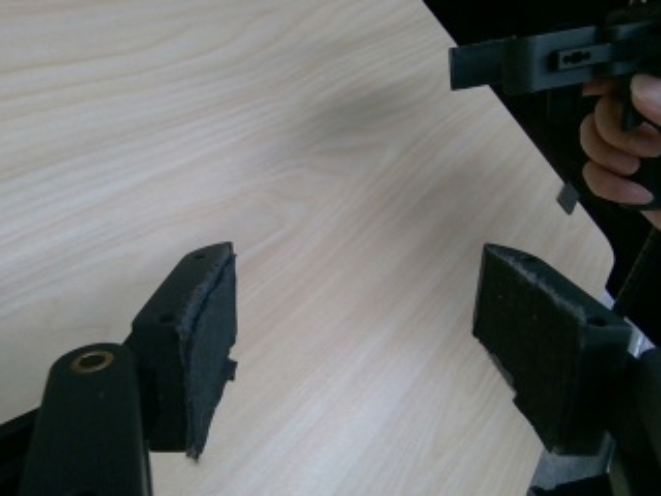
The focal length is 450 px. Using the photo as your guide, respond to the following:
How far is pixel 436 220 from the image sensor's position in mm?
348

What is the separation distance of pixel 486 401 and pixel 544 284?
0.249 meters

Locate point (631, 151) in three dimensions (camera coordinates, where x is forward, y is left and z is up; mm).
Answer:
(255, -169, 54)

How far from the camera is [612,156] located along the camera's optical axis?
0.862 feet

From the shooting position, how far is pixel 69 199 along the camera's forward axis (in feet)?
0.683

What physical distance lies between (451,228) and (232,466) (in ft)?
0.773

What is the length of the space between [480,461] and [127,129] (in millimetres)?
284

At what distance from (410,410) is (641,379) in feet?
0.705

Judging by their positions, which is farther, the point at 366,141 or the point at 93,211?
the point at 366,141

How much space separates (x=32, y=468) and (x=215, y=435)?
16.7cm

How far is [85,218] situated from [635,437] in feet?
0.719

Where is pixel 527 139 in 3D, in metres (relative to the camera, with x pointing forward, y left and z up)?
(0.483, -0.210, 0.116)

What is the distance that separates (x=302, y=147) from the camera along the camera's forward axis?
0.302 m

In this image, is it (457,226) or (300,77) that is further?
(457,226)

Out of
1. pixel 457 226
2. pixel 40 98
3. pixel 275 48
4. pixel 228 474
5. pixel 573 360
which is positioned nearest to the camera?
pixel 573 360

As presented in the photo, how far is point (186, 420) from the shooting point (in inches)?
2.80

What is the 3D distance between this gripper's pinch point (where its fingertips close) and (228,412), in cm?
13.0

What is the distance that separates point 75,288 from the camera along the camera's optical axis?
0.195 m

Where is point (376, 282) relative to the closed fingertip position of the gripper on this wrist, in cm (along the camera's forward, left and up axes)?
(17.7, -2.3, -1.4)

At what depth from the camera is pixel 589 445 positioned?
7.3cm

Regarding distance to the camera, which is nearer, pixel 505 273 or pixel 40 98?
pixel 505 273

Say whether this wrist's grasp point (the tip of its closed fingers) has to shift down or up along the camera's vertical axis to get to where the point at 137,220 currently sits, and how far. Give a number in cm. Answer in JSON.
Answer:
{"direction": "up", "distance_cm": 2.2}

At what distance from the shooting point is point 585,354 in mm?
69

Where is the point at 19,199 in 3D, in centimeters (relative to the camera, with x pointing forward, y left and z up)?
(19.7, 14.0, 2.2)

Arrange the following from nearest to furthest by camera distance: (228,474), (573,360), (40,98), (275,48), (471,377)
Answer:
(573,360) < (228,474) < (40,98) < (471,377) < (275,48)

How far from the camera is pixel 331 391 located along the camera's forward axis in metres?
0.242

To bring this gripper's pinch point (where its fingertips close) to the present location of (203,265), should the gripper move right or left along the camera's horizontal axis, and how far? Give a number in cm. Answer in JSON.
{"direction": "left", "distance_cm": 3.2}
